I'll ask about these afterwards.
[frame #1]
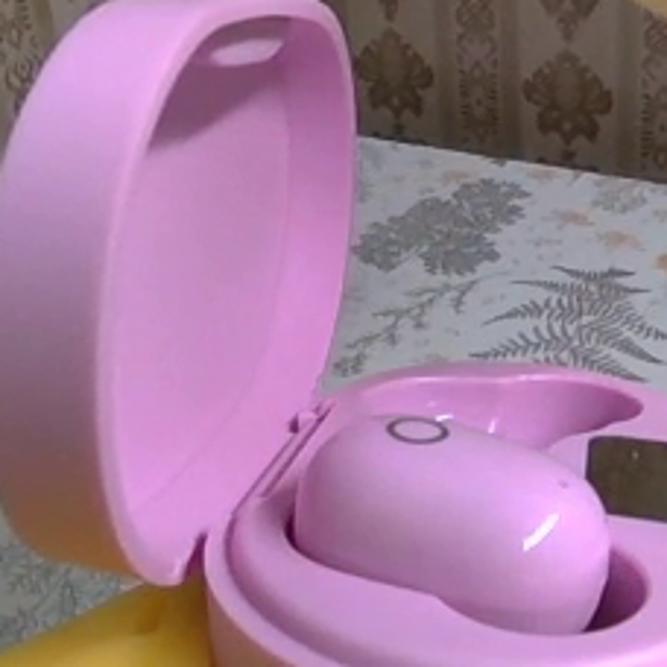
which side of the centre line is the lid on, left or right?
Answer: left
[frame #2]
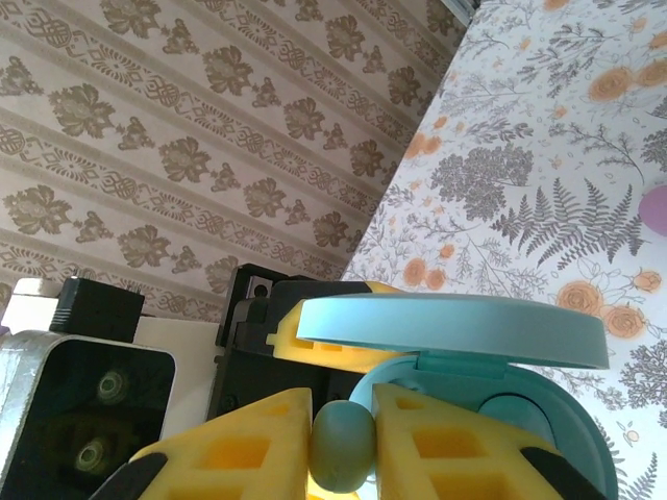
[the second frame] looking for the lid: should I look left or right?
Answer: right
